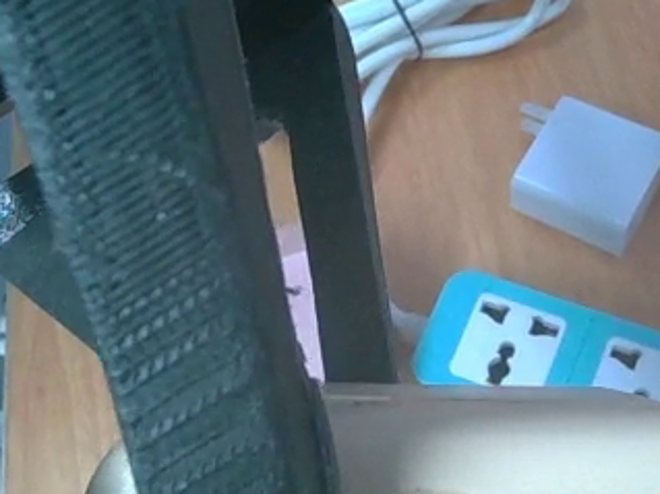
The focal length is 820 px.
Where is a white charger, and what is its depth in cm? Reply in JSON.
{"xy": [590, 174], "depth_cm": 32.0}
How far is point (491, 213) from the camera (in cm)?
35.0
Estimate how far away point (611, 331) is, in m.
0.290
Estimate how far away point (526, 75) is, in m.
0.379
